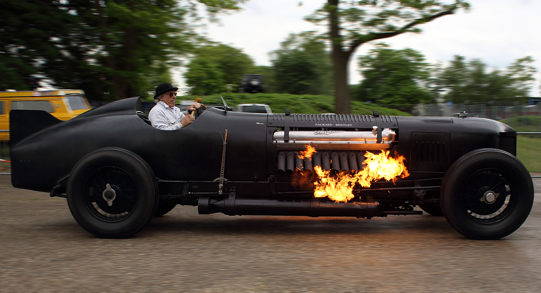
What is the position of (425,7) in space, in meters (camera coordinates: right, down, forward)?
(4.07, -3.64, 11.38)

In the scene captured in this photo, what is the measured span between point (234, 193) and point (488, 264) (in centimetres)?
234

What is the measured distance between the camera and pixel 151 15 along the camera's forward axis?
11828 mm

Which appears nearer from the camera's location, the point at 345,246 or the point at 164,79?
the point at 345,246

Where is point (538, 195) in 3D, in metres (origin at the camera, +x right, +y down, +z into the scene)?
(4.45, 0.81, 7.18)

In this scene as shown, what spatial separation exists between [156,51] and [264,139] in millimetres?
8939

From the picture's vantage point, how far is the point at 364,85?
29.0m

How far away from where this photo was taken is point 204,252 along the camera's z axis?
3.79 m

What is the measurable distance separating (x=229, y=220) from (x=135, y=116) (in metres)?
1.70

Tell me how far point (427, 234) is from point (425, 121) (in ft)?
3.81

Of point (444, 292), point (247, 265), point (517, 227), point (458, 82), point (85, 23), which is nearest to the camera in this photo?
point (444, 292)

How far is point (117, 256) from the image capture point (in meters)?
3.64

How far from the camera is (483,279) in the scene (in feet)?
10.1

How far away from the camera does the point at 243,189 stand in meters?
4.41

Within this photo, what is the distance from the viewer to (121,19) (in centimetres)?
1167

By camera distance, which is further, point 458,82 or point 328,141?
point 458,82

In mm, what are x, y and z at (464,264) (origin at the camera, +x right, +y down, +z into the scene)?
(1534, 932, 3430)

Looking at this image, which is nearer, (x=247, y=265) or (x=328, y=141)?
(x=247, y=265)

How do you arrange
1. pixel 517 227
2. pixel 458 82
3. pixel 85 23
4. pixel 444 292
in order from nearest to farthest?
pixel 444 292 < pixel 517 227 < pixel 85 23 < pixel 458 82

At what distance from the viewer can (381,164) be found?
14.3 feet

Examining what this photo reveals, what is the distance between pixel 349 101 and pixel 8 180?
28.6 feet

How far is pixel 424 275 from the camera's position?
10.4 feet

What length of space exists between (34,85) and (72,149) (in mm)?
10647
